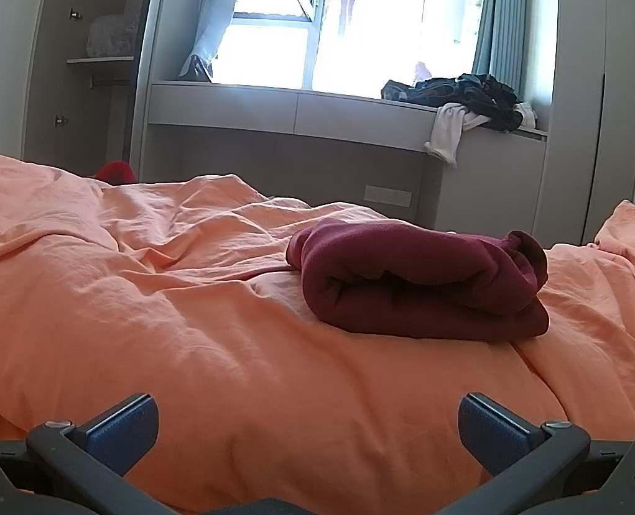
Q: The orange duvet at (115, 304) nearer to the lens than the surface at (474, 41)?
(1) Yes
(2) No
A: 1
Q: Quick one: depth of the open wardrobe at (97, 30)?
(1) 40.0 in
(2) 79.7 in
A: 2
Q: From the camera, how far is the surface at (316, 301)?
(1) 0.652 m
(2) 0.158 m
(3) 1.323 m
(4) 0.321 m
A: 4
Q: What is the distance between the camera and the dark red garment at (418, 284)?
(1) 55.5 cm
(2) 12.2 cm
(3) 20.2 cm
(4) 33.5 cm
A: 4
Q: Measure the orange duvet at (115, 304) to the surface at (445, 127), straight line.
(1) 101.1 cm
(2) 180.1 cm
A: 2
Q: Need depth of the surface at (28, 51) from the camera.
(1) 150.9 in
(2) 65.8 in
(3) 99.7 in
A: 2
